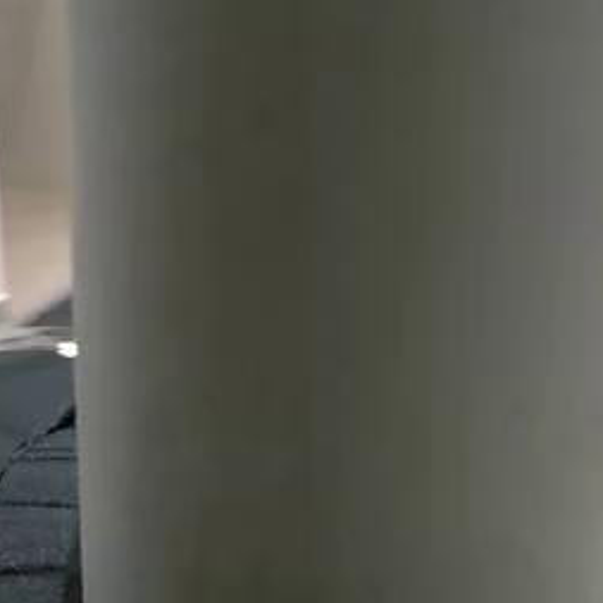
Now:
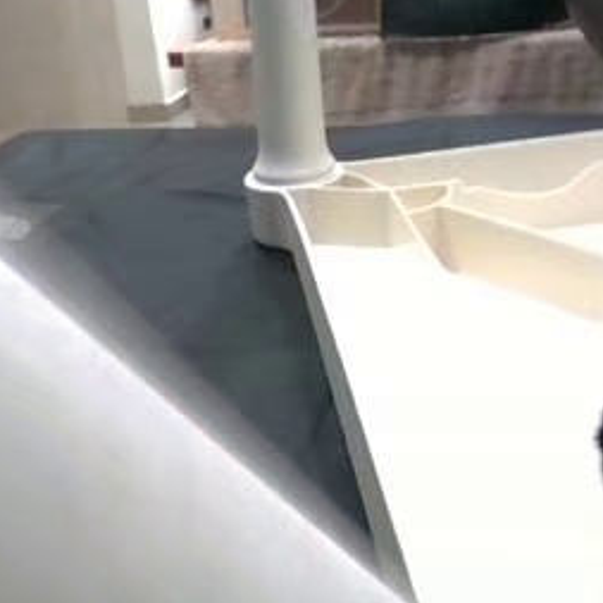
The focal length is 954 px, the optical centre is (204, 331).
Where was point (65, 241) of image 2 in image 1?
hidden
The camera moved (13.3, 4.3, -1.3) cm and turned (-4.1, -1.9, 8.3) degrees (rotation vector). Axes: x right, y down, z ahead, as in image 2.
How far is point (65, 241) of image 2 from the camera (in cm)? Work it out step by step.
In image 1: hidden, so can't triangulate
Depth by eye ≈ 56.1 cm
